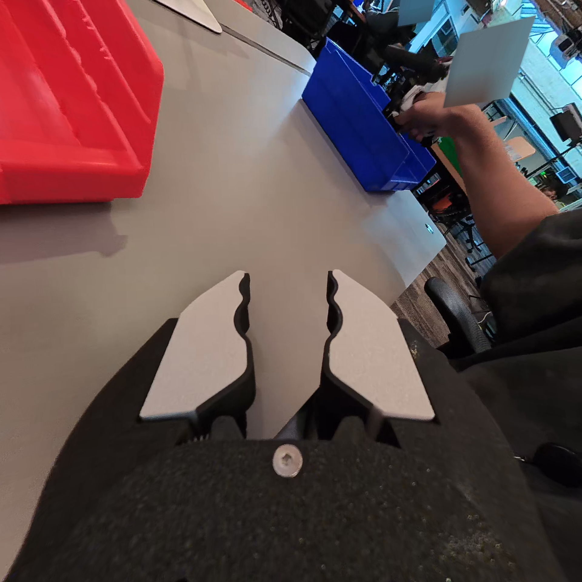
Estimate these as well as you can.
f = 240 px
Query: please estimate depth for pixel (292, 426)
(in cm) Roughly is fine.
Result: Roughly 19 centimetres.
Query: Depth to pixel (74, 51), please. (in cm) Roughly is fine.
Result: Roughly 16 centimetres.
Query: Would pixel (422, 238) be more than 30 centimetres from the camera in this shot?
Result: Yes.
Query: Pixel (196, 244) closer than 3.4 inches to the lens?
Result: No.
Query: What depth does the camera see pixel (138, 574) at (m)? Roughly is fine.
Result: Roughly 0.04 metres.
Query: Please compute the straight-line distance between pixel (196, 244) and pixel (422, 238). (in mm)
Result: Roughly 558 millimetres.
